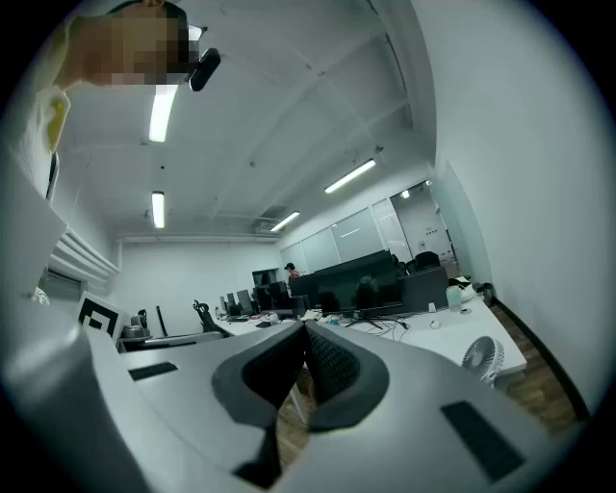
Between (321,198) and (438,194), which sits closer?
(438,194)

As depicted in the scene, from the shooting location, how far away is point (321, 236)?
415.5 cm

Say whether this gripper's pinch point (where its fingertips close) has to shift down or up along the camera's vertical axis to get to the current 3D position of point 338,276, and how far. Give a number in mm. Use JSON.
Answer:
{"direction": "down", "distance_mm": 147}

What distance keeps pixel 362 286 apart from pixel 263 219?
404.0 centimetres

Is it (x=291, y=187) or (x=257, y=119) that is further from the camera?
(x=291, y=187)

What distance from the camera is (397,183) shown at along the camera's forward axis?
2.721 metres

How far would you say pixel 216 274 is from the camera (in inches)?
144.45

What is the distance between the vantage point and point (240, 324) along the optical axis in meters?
1.758

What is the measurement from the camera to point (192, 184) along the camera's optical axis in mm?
2353

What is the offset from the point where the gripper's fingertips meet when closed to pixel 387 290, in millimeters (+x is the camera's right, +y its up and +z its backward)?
(489, -194, -691)

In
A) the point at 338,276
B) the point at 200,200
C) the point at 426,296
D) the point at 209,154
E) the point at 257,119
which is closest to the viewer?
the point at 426,296

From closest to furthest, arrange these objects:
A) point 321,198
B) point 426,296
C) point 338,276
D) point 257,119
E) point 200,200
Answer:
point 426,296, point 338,276, point 257,119, point 200,200, point 321,198

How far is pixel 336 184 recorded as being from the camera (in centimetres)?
286.7

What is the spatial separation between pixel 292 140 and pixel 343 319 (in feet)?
9.545

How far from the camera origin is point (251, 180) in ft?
9.906

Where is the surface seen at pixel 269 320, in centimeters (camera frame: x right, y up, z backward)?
(-46.9, -86.5, -164.6)

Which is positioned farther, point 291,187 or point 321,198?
point 321,198

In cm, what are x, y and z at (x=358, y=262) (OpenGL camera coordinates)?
(34.2, -8.8, -94.2)

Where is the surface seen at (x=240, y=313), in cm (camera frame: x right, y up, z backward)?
(-125.8, -119.8, -245.6)

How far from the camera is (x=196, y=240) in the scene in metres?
3.378

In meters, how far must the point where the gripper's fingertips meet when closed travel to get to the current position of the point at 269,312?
1.744

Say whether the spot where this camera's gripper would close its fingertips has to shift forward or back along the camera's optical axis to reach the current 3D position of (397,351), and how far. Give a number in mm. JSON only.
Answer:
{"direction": "back", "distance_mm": 51}

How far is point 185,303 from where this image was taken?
2.832 metres

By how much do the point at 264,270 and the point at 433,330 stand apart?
4898 mm

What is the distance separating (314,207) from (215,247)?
3.185 metres

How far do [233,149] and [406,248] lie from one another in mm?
3818

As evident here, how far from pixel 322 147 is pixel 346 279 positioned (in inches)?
113.31
